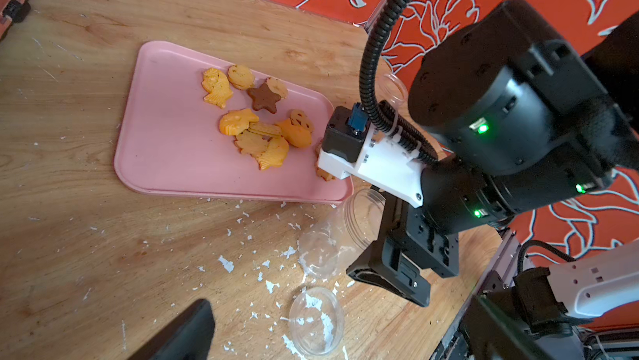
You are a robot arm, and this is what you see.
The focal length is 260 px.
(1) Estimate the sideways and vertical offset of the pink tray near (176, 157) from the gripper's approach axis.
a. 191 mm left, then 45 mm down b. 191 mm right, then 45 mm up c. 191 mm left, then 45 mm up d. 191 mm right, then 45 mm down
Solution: a. 191 mm left, then 45 mm down
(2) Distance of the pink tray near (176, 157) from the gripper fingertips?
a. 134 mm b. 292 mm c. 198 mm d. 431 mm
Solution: b. 292 mm
